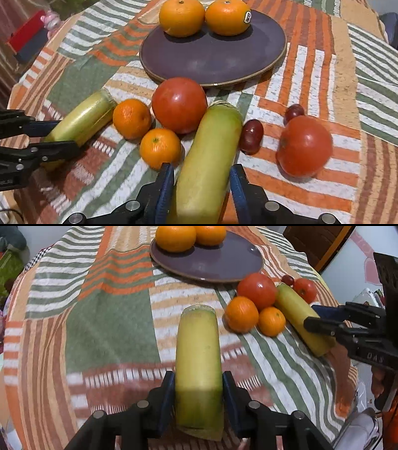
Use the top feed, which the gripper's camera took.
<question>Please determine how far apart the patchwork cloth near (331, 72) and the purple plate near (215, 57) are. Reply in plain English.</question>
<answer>The straight-line distance between the patchwork cloth near (331, 72) and the purple plate near (215, 57) is 147 mm.</answer>
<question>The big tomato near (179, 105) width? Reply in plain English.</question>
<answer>The width across the big tomato near (179, 105) works out to 46 mm.</answer>
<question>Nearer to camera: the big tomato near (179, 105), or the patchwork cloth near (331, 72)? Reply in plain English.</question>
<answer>Of the big tomato near (179, 105) and the patchwork cloth near (331, 72), the one in front from the camera's view is the big tomato.</answer>
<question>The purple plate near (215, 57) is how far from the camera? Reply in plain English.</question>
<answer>The purple plate near (215, 57) has a depth from the camera of 227 mm.</answer>
